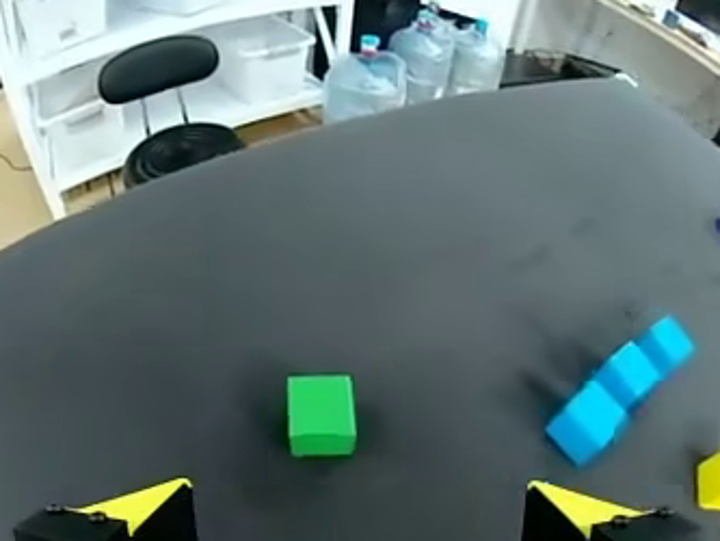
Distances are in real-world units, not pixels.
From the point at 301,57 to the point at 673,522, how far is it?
168.6cm

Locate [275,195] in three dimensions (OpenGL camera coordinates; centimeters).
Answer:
(-6.4, 5.8, -34.2)

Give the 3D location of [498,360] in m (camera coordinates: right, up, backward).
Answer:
(0.084, -0.053, -0.263)

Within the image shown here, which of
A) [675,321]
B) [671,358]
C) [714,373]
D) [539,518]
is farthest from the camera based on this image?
[675,321]

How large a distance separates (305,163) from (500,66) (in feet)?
5.827

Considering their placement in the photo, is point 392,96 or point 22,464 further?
point 392,96

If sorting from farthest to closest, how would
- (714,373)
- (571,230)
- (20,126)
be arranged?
1. (20,126)
2. (571,230)
3. (714,373)

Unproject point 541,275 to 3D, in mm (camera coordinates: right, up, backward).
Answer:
(133, -2, -316)

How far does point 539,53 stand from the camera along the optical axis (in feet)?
8.810

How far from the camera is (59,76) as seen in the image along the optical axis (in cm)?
125.7

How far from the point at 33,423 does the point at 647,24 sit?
2771mm

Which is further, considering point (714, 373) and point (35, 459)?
point (714, 373)

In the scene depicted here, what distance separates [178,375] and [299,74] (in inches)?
60.94

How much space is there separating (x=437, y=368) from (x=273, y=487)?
0.114m

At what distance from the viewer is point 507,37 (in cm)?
254.8

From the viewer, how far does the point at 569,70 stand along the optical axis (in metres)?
2.435

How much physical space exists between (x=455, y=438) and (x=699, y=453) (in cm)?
18.3

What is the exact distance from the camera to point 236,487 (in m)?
0.196

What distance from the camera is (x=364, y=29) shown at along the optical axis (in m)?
1.640

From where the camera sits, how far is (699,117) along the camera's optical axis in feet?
7.513

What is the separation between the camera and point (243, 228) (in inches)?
12.38

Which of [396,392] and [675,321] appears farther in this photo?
[675,321]

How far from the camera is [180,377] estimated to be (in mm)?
233
